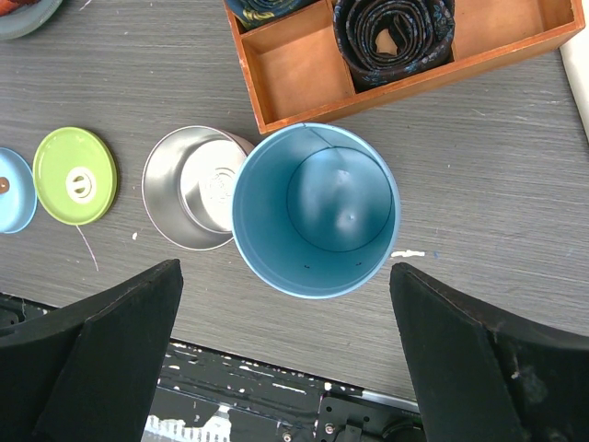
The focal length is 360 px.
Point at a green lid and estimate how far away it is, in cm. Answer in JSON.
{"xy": [75, 169], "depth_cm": 42.4}
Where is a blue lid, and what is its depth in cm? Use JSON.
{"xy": [17, 188], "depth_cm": 43.6}
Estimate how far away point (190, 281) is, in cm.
41.8
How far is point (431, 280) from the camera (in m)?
0.116
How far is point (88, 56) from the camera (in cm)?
41.5
